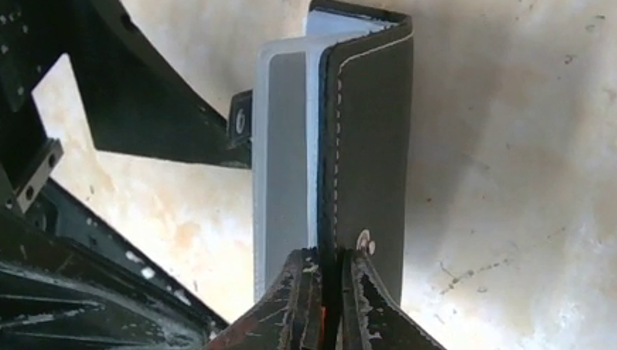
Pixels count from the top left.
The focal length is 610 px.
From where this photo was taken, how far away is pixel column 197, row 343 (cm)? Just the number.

21

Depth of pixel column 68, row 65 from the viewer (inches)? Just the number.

15

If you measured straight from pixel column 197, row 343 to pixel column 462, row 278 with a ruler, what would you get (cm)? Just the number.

10

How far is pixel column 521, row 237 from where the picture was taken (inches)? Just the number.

8

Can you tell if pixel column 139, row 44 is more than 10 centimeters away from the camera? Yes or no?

yes

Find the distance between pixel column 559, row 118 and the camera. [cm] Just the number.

20

